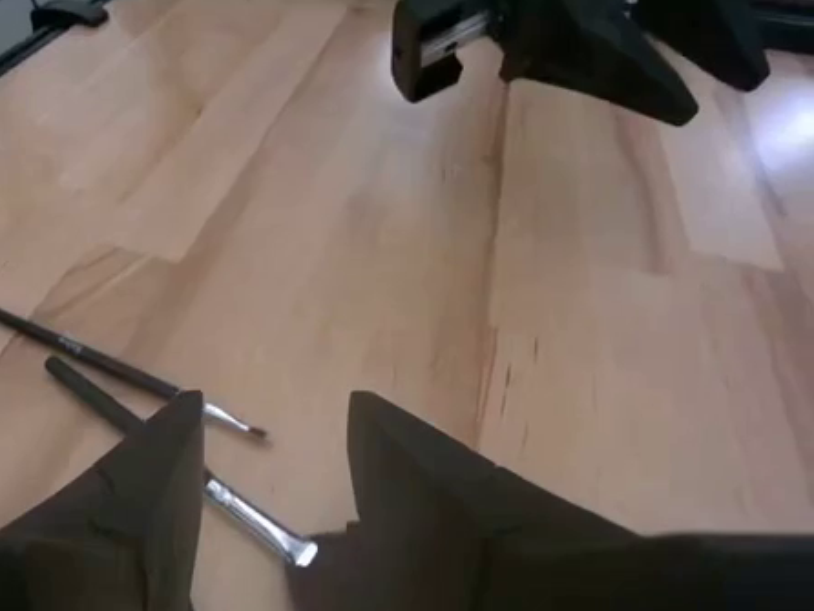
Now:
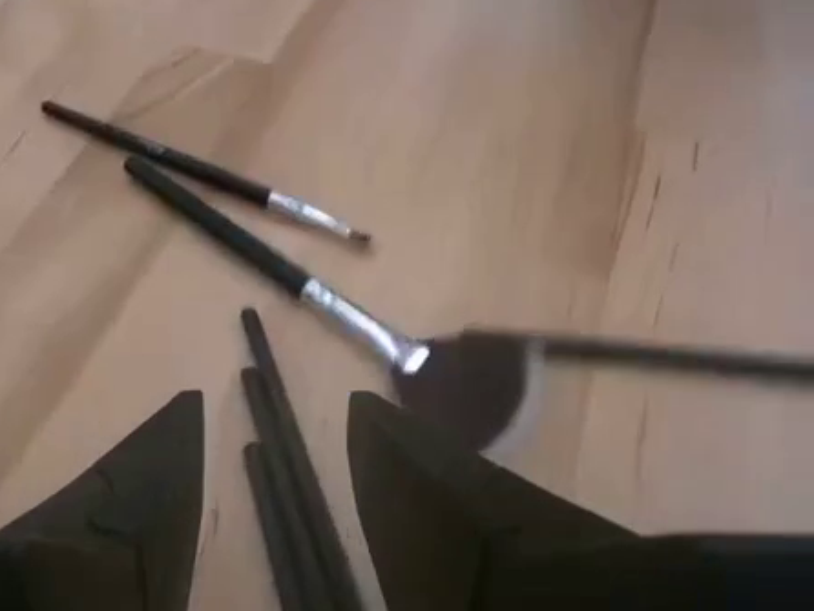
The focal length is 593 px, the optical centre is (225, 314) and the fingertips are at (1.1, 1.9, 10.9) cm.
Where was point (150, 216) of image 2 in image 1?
[66, 415]
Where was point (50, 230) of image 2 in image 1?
out of view
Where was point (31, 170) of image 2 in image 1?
out of view
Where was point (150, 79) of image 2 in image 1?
[72, 276]
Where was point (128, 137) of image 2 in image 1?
[49, 335]
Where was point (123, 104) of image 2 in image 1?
[45, 302]
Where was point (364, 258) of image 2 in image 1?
[261, 450]
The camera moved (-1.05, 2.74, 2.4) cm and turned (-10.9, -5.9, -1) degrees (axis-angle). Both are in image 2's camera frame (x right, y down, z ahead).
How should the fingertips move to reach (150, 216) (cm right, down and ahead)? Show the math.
Match in image 1: (66, 415)
Lens distortion: small
Corrected for the turn = (66, 415) rotated by (10.9, 5.9, 1) degrees = (131, 298)
Parallax in y = 298 − 216 = 82 px
Pixels from centre = 298 − 314 = -16 px
Depth = (focal length × move down − pixels from centre × move ahead) ÷ parallax = (593 × 2.74 − (-16) × 2.4) ÷ 82 = (1624.82 − (-38.4)) ÷ 82 = 1663.22 ÷ 82 = 20.3 cm
Right of the camera = (x − centre x) × depth ÷ focal length = (150 − 225) × 20.3 ÷ 593 = -2.6 cm
Down from the camera = (y − centre y) × depth ÷ focal length = (216 − 314) × 20.3 ÷ 593 = -3.4 cm
From the fingertips = (right, down, depth) − fingertips = (-2.6, -3.4, 20.3) − (1.1, 1.9, 10.9) = (-3.7, -5.3, 9.4) cm
Between the fingers? no
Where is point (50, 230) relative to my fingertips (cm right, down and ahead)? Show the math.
Match in image 1: out of view, so can't triangulate
Depth by eye ≈ 20.2 cm
Right of the camera = (x − centre x) × depth ÷ focal length = (50 − 225) × 20.2 ÷ 593 = -6.0 cm
Down from the camera = (y − centre y) × depth ÷ focal length = (230 − 314) × 20.2 ÷ 593 = -2.9 cm
From the fingertips = (right, down, depth) − fingertips = (-6.0, -2.9, 20.2) − (1.1, 1.9, 10.9) = (-7.1, -4.8, 9.3) cm
Between the fingers? no
